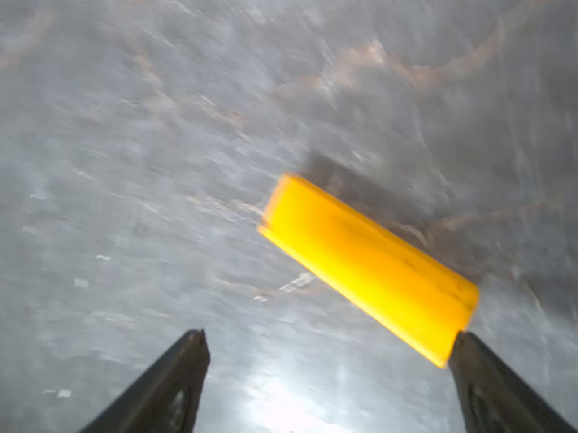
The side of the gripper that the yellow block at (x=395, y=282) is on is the right.
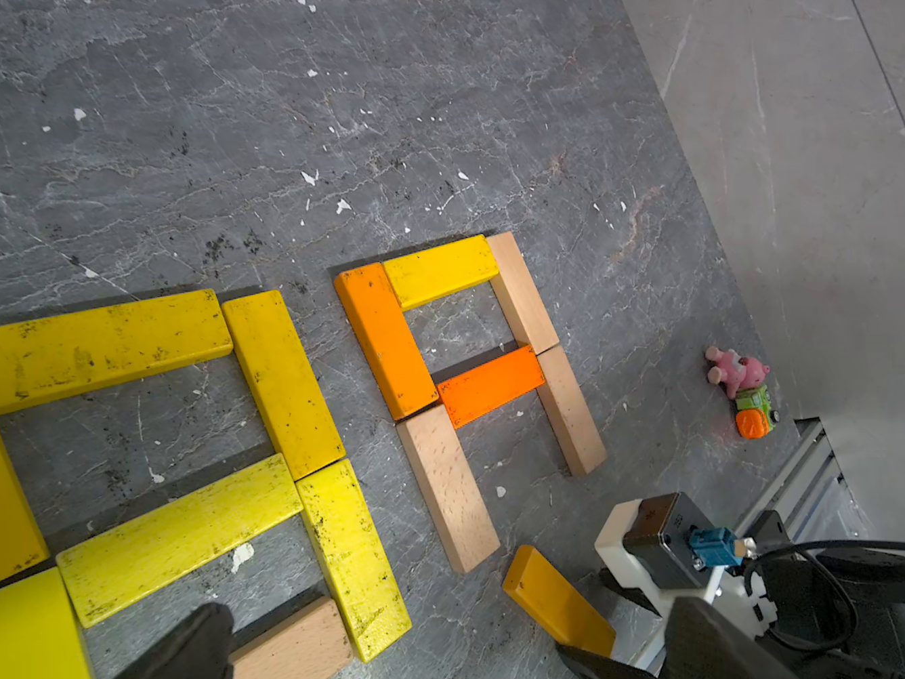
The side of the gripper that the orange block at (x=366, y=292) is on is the left.
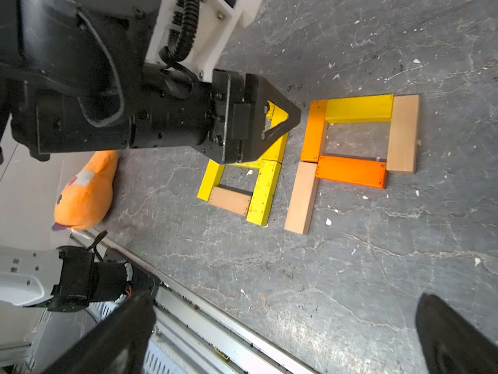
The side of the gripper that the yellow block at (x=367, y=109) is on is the right.
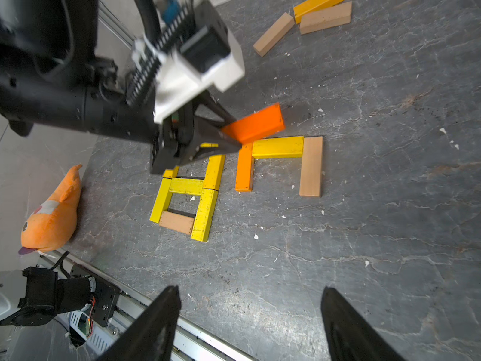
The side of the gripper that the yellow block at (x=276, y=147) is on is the right.
